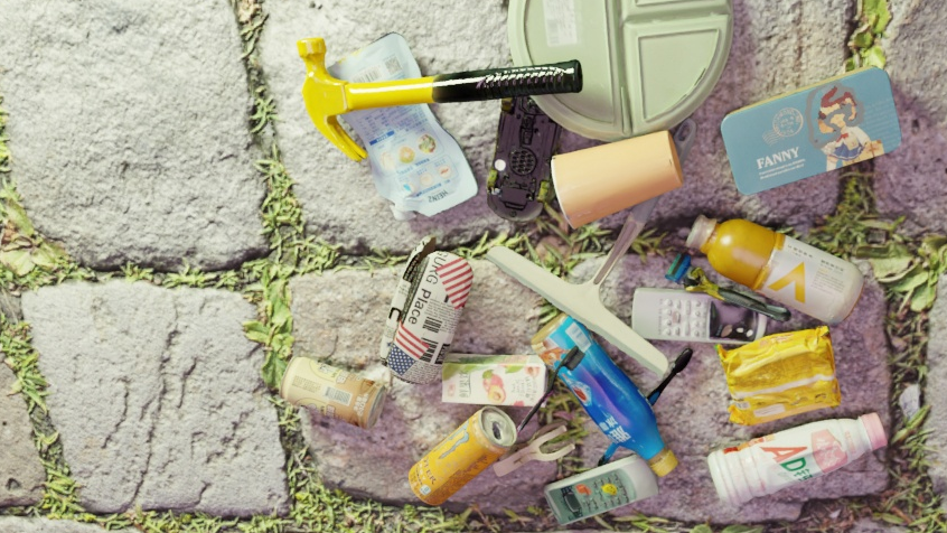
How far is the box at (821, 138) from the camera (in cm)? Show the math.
Edges: (727, 157), (896, 107)
True size across the line of sight ≈ 18.0 cm
Size in pixels = sqrt((896 - 727)^2 + (157 - 107)^2) = 176 px
Focal length ≈ 1030 px
Distance = focal length * true size / size in pixels = 1030 * 18.0 / 176 = 105.3 cm
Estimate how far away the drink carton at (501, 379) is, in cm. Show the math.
Edges: (441, 379), (547, 381)
True size across the line of sight ≈ 12.4 cm
Size in pixels = sqrt((547 - 441)^2 + (381 - 379)^2) = 106 px
Distance = focal length * true size / size in pixels = 1030 * 12.4 / 106 = 120.5 cm
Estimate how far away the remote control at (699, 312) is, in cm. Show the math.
Edges: (632, 311), (766, 322)
True size across the line of sight ≈ 15.2 cm
Size in pixels = sqrt((766 - 632)^2 + (322 - 311)^2) = 134 px
Distance = focal length * true size / size in pixels = 1030 * 15.2 / 134 = 116.8 cm
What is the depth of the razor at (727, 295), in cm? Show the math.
Edges: (674, 258), (786, 321)
True size across the line of sight ≈ 14.0 cm
Size in pixels = sqrt((786 - 674)^2 + (321 - 258)^2) = 129 px
Distance = focal length * true size / size in pixels = 1030 * 14.0 / 129 = 111.8 cm
